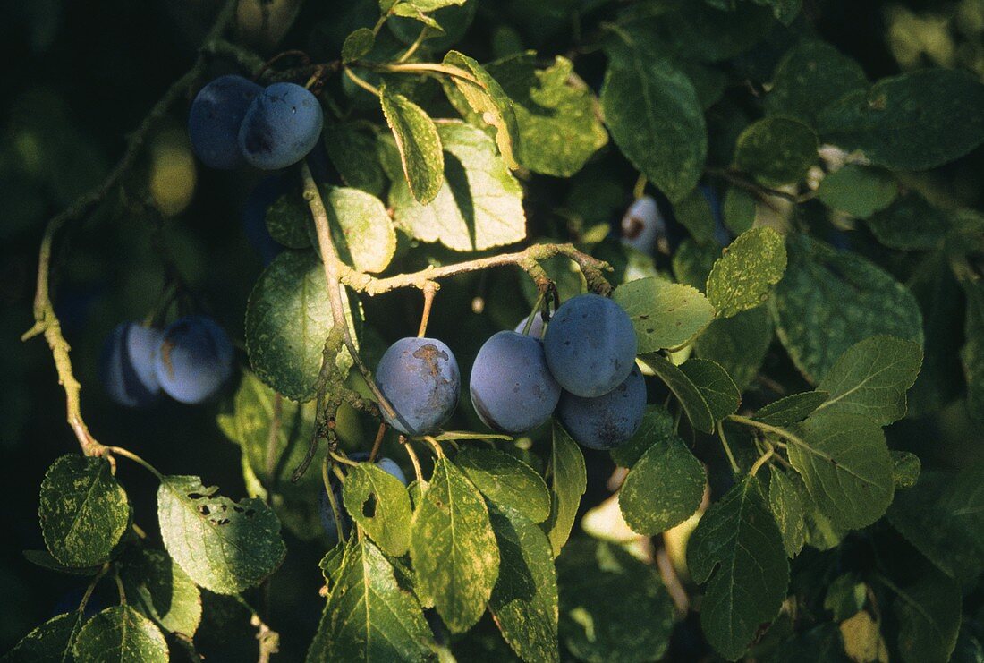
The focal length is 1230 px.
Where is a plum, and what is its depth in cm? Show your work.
Location: (513, 384)
Edge pixels: (504, 332), (520, 432)
Apparent span = √((520 − 504)² + (432 − 332)²) = 101 px
Physical span ≈ 3.3 cm
Distance = focal length × physical span ÷ apparent span = 1230 × 3.3 ÷ 101 = 40.2 cm
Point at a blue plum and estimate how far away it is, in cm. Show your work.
Location: (589, 345)
Edge pixels: (589, 396), (590, 294)
Apparent span = √((590 − 589)² + (396 − 294)²) = 102 px
Physical span ≈ 3.2 cm
Distance = focal length × physical span ÷ apparent span = 1230 × 3.2 ÷ 102 = 38.6 cm
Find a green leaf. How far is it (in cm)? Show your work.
Location: (738, 567)
Edge pixels: (734, 658), (744, 479)
Apparent span = √((744 − 734)² + (658 − 479)²) = 179 px
Physical span ≈ 5.9 cm
Distance = focal length × physical span ÷ apparent span = 1230 × 5.9 ÷ 179 = 40.5 cm
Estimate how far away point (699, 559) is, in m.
0.41
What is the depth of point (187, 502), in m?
0.45
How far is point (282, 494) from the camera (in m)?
0.52
